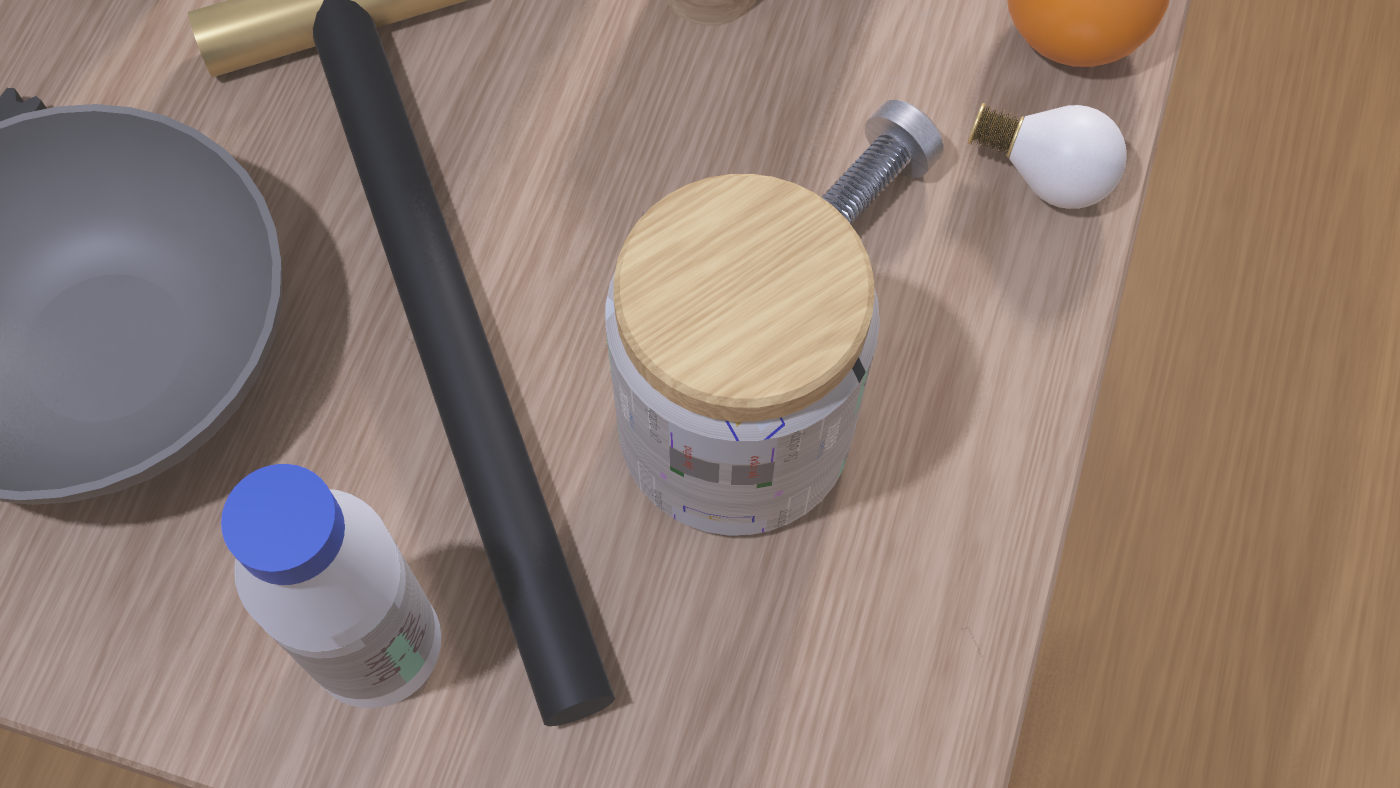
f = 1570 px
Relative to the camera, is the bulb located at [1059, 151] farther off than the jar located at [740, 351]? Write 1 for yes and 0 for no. 1
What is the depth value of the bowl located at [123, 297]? Looks like 23.2 inches.
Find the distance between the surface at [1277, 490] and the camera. About 59.4 inches.
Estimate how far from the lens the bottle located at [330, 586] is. It's about 17.0 inches away.
